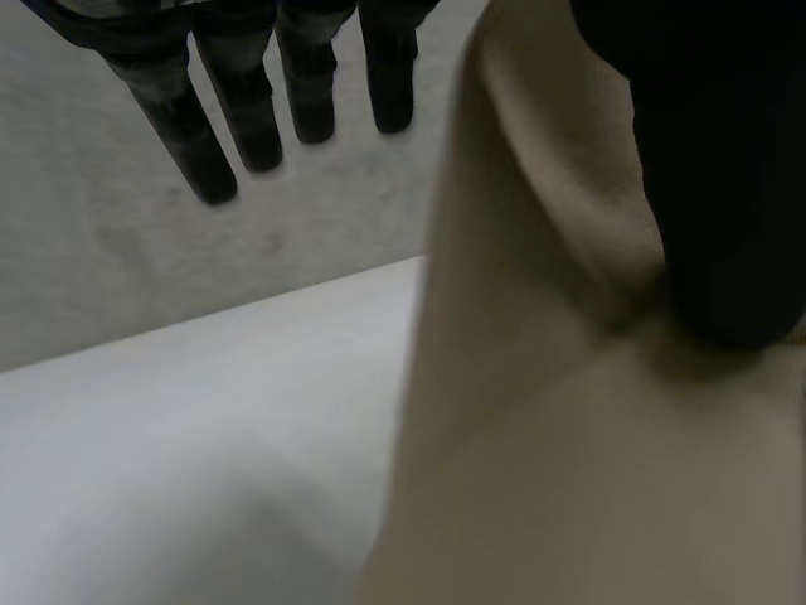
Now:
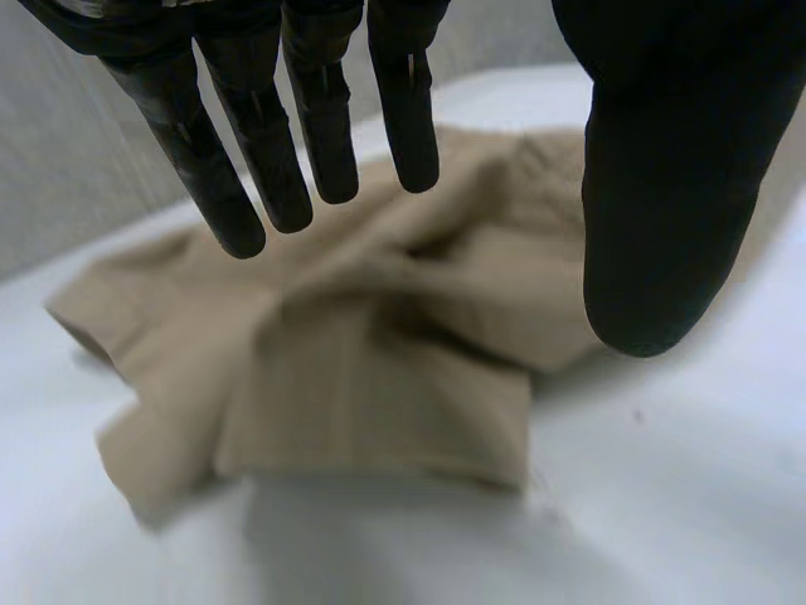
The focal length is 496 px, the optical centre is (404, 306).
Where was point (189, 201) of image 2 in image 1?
[159, 331]
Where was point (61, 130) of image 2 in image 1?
[21, 228]
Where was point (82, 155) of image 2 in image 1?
[39, 261]
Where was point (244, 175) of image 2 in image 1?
[233, 310]
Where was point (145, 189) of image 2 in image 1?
[108, 311]
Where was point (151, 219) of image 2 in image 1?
[106, 348]
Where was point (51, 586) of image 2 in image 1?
out of view
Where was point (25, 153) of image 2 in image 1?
out of view
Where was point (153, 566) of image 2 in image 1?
out of view
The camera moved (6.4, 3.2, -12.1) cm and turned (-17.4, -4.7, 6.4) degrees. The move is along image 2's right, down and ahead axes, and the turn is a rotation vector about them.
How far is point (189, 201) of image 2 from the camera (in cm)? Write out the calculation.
In image 1: (159, 331)
Lens distortion: small
Corrected for the turn = (159, 331) rotated by (17.4, 4.7, -6.4) degrees = (199, 205)
Shift in x = 199 − 189 = 10 px
Pixels from centre = 199 − 404 = -205 px
Depth = (focal length × move right − pixels from centre × move ahead) / shift = (496 × 6.4 − (-205) × (-12.1)) / 10 = (3174.4 − 2480.5) / 10 = 693.9 / 10 = 69.4 cm
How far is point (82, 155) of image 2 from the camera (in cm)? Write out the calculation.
In image 1: (39, 261)
Lens distortion: small
Corrected for the turn = (39, 261) rotated by (17.4, 4.7, -6.4) degrees = (67, 148)
Shift in x = 67 − 82 = -15 px
Pixels from centre = 67 − 404 = -337 px
Depth = (focal length × move right − pixels from centre × move ahead) / shift = (496 × 6.4 − (-337) × (-12.1)) / (-15) = (3174.4 − 4077.7) / (-15) = -903.3 / (-15) = 60.2 cm
